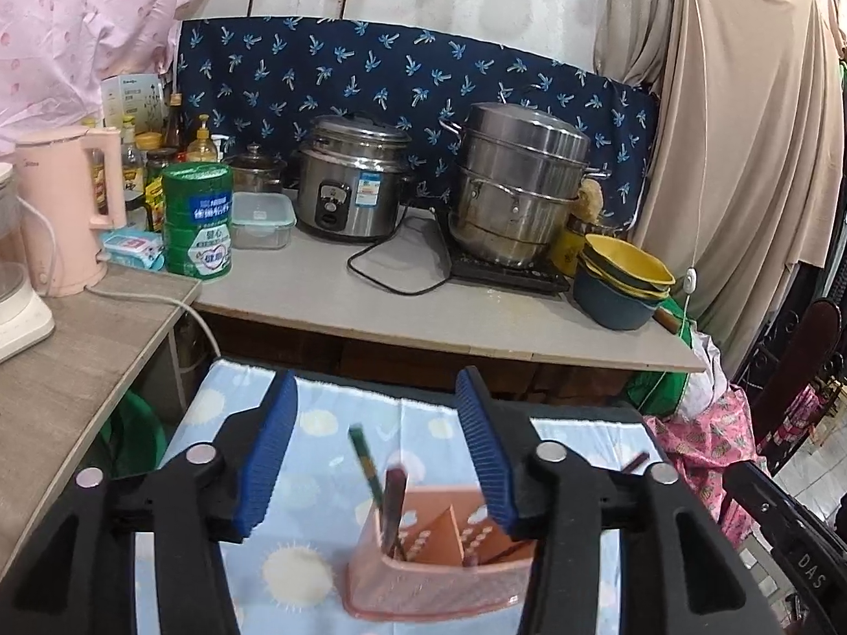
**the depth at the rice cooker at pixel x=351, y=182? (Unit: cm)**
81.5 centimeters

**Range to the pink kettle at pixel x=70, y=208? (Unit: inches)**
17.5 inches

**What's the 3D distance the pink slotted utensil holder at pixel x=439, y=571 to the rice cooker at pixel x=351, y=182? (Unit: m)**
0.732 meters

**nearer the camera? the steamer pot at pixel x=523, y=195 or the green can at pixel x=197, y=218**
the green can

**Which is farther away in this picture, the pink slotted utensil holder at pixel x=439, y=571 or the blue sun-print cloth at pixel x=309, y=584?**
the blue sun-print cloth

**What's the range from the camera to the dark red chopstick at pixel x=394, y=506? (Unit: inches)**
6.1 inches

